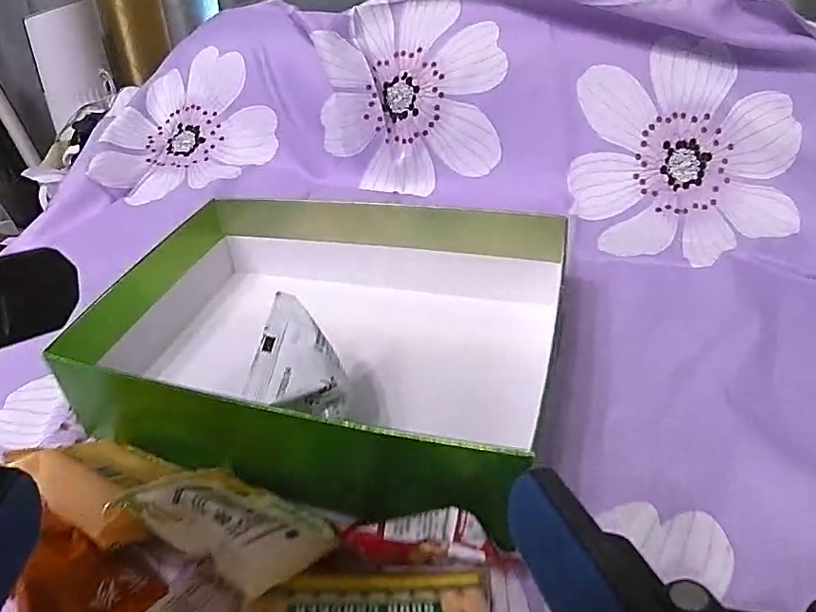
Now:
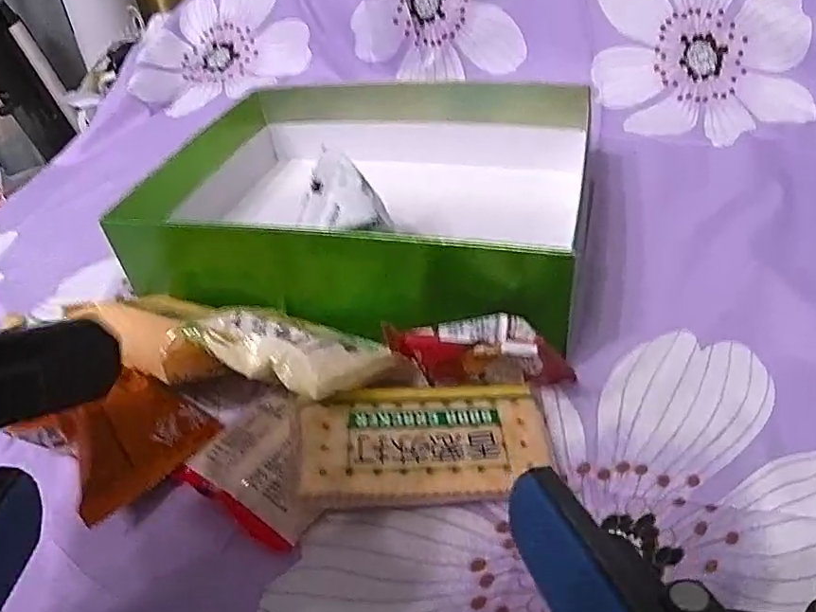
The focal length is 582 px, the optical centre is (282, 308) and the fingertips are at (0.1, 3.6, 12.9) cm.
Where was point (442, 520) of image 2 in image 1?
out of view
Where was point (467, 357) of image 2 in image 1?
[412, 553]
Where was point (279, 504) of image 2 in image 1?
out of view
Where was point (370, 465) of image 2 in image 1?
out of view
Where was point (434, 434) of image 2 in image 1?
out of view
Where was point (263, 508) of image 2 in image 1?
out of view
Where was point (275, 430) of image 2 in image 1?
[216, 605]
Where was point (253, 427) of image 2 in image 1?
[193, 597]
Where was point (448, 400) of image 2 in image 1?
[391, 590]
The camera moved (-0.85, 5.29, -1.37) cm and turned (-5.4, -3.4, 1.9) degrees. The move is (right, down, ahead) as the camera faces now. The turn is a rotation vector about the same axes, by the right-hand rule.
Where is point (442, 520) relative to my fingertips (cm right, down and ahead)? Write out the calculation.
Match in image 1: out of view, so can't triangulate
Estimated depth ~ 20.9 cm
Right of the camera ~ 6.2 cm
Down from the camera ~ 8.2 cm
Offset = (right, down, depth) - fingertips = (6.2, 8.2, 20.9) - (0.1, 3.6, 12.9) = (6.1, 4.6, 8.0) cm
Between the fingers? no
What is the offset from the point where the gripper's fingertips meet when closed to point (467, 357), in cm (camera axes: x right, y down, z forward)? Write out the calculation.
Match in image 1: (412, 553)
Lens distortion: too large to triangulate
Estimated depth ~ 22.8 cm
Right of the camera ~ 7.5 cm
Down from the camera ~ 2.0 cm
Offset = (right, down, depth) - fingertips = (7.5, 2.0, 22.8) - (0.1, 3.6, 12.9) = (7.4, -1.6, 9.9) cm
Between the fingers? no
